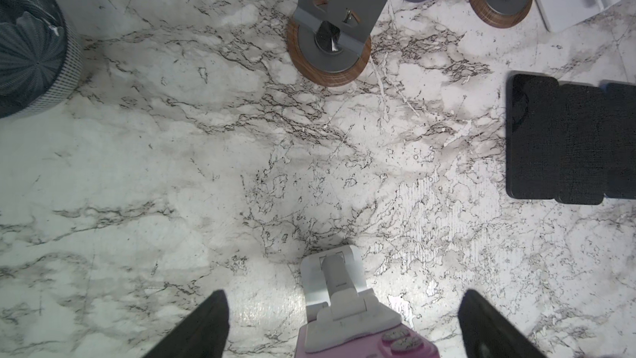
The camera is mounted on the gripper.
Can you tell me how I should move the hand, sideways, vertically and forward or back, to get to the pink phone seen at (389, 357)? No need to be exact. Spell it out. right by two centimetres, down by four centimetres and forward by one centimetre
